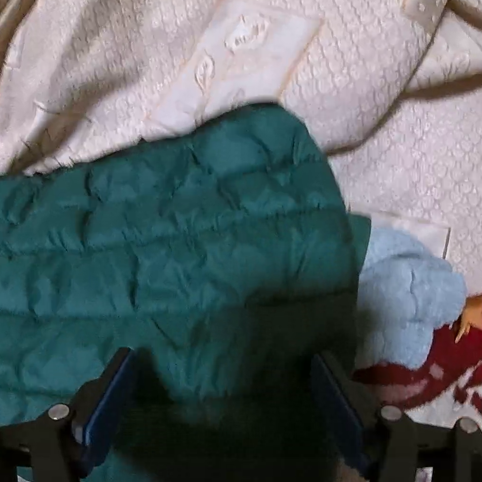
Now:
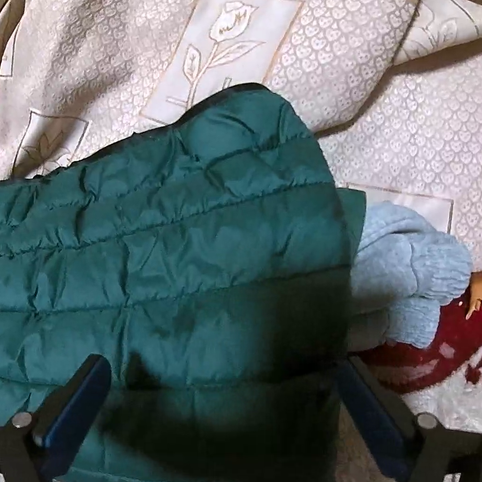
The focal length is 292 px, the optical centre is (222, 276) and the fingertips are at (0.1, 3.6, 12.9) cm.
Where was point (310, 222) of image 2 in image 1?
[322, 246]
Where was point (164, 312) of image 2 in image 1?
[176, 327]
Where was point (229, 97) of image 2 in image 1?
[245, 113]
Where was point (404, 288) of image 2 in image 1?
[403, 312]
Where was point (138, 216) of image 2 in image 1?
[149, 226]
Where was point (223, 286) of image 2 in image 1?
[237, 304]
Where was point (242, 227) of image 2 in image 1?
[256, 246]
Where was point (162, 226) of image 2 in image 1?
[173, 239]
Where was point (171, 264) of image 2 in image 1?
[183, 279]
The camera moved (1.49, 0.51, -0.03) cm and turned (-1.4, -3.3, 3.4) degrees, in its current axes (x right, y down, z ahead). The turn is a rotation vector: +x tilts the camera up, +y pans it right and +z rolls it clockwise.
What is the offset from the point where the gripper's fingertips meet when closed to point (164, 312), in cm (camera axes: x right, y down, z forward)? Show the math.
In image 1: (176, 327)
Lens distortion: small
Without the rotation = (176, 327) rotated by (1.4, 3.3, -3.4) degrees = (196, 321)
Parallax in x = 196 - 164 = 32 px
Pixels from centre = 196 - 222 = -26 px
Depth = (focal length × move right - pixels from centre × move ahead) / parallax = (292 × 1.49 - (-26) × (-0.03)) / 32 = (435.08 - 0.78) / 32 = 434.3 / 32 = 13.6 cm
Right of the camera = (x - centre x) × depth / focal length = (164 - 222) × 13.6 / 292 = -2.7 cm
Down from the camera = (y - centre y) × depth / focal length = (312 - 276) × 13.6 / 292 = 1.7 cm
Offset = (right, down, depth) - fingertips = (-2.7, 1.7, 13.6) - (0.1, 3.6, 12.9) = (-2.8, -1.9, 0.7) cm
Would the fingertips close on that exact spot? maybe
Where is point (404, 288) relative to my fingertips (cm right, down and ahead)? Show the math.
In image 1: (403, 312)
Lens distortion: too large to triangulate
Depth by eye ≈ 16.0 cm
Right of the camera ≈ 11.6 cm
Down from the camera ≈ 0.8 cm
Offset = (right, down, depth) - fingertips = (11.6, 0.8, 16.0) - (0.1, 3.6, 12.9) = (11.5, -2.8, 3.1) cm
Would the fingertips close on that exact spot? no
